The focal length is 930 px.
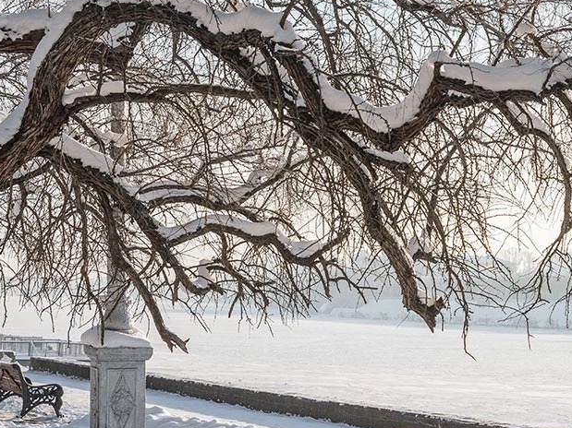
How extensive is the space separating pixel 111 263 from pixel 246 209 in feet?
4.86

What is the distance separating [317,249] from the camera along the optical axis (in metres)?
8.34

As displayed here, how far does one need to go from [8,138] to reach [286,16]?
2.58m

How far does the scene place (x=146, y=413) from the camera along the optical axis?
1371 cm

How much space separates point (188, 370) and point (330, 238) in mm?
18438

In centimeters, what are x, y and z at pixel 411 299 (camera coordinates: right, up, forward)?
(92, -62, 676)

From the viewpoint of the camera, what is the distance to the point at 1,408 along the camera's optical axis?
14626 mm

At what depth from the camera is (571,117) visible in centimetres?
570

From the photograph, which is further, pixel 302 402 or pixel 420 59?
pixel 302 402

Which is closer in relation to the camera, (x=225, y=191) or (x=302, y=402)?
(x=225, y=191)

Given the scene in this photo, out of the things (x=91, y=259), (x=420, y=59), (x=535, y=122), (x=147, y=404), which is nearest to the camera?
(x=535, y=122)

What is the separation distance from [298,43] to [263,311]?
9.47ft

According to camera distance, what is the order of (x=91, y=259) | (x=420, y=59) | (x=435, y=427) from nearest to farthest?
(x=420, y=59), (x=91, y=259), (x=435, y=427)

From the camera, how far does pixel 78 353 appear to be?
32274mm

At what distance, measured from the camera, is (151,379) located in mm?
18033

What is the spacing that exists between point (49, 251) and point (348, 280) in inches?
143

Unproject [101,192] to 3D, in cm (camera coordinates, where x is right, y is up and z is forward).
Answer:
(-169, 20, 854)

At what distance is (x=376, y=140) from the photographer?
6.07m

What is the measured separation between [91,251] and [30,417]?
5.07 metres

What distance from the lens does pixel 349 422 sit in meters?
14.0

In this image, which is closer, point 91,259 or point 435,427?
point 91,259

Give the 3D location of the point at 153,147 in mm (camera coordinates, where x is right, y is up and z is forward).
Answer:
(-1402, 711, 9923)

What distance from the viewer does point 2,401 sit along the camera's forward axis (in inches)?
583
